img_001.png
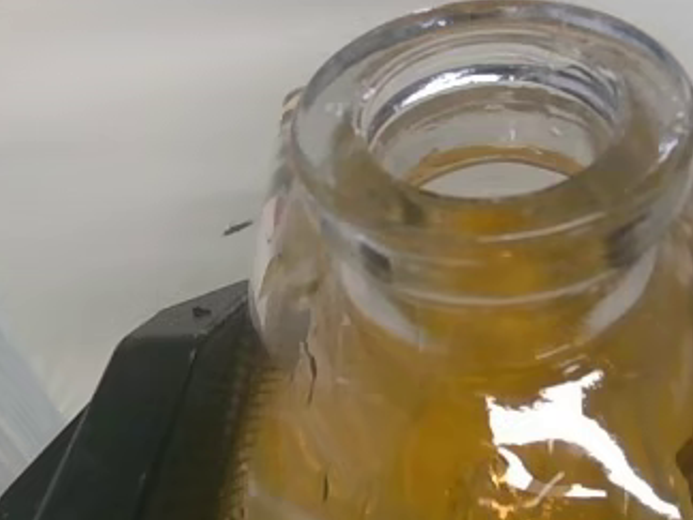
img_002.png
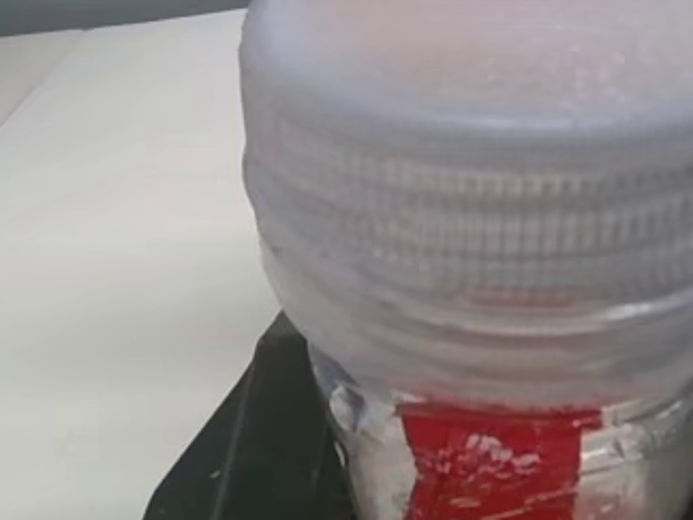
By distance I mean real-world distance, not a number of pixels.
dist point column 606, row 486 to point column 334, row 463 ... 20 millimetres
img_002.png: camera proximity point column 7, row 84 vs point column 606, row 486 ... point column 606, row 486
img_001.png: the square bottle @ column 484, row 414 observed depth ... 69 millimetres
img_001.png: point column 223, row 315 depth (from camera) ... 83 millimetres
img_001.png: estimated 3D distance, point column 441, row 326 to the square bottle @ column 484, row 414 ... 8 millimetres
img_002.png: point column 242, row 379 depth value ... 69 millimetres
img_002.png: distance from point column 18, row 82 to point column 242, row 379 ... 599 millimetres
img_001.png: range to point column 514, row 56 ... 86 millimetres
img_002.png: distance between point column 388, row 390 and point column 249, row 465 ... 11 millimetres
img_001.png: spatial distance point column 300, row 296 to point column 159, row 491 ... 22 millimetres
